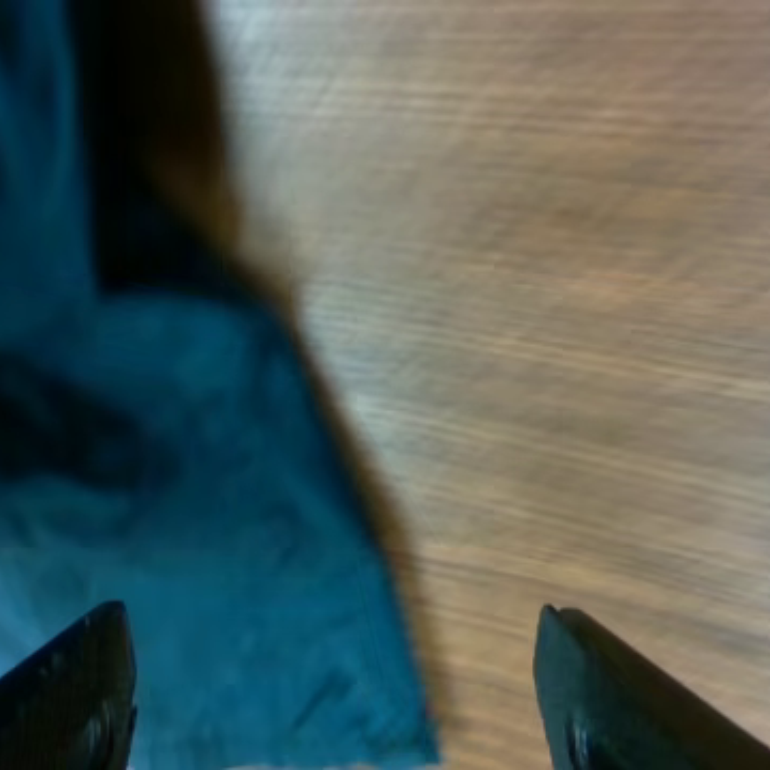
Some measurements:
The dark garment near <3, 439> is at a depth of 7.4 in.
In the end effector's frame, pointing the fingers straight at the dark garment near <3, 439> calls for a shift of 3.7 in left and 0.8 in down.
